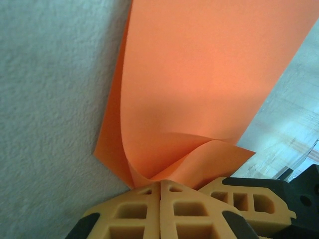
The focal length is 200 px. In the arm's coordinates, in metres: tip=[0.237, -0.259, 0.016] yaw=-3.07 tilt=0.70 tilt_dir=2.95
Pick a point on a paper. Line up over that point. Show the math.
Paper: at (199, 74)
Where the gripper would land: (156, 186)
Offset right in the picture ≈ 0.020 m
Offset up in the picture ≈ 0.054 m
Picture right, in the arm's axes = (cos(yaw), sin(yaw)) = (cos(-3.07), sin(-3.07)) = (-0.997, -0.072)
Picture up, in the arm's axes = (-sin(yaw), cos(yaw)) = (0.072, -0.997)
Move = offset right × picture right + offset up × picture up = 0.020 × (-0.997, -0.072) + 0.054 × (0.072, -0.997) = (-0.016, -0.055) m
New position = tip + move = (0.237, -0.259) + (-0.016, -0.055) = (0.221, -0.314) m
Distance to move = √((-0.016)² + (-0.055)²) = 0.057 m
Lined up before the move (within 0.02 m)? 0.057 ≥ 0.02, so no
